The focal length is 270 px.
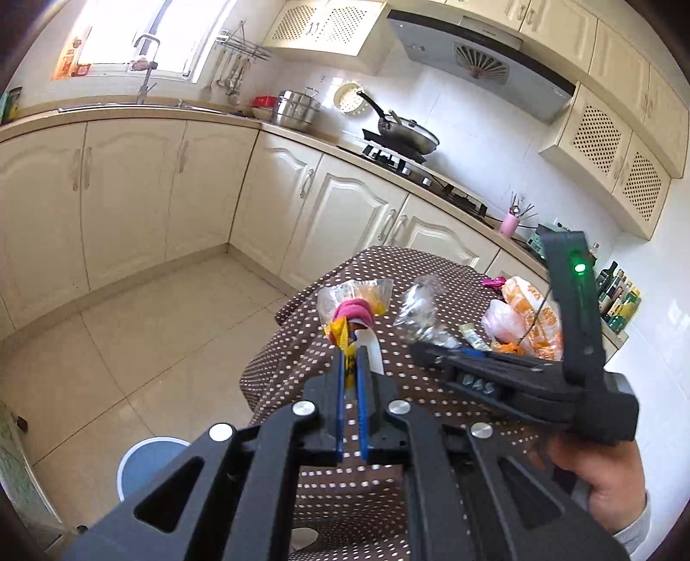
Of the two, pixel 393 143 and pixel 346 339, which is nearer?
pixel 346 339

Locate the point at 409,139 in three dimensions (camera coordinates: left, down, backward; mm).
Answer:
(-283, -695, -1072)

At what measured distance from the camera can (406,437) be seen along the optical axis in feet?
0.224

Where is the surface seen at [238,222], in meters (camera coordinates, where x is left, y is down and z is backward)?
(0.604, -0.369, -1.348)

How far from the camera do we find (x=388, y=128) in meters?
1.060

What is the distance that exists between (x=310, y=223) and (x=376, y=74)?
1114mm

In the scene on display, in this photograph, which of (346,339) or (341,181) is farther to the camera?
(341,181)

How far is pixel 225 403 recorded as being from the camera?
774 millimetres

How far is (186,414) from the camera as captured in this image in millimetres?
670

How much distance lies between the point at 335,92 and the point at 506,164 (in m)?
1.143

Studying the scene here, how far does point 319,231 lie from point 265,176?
1.332ft

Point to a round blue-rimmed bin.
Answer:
(151, 458)

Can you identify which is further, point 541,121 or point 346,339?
point 541,121

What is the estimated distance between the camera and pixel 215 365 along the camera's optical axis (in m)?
0.874

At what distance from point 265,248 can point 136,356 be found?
2.734ft

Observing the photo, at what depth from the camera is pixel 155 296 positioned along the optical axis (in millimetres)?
968

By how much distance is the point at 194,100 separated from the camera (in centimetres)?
108.8

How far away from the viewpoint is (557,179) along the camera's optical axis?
1.060 meters
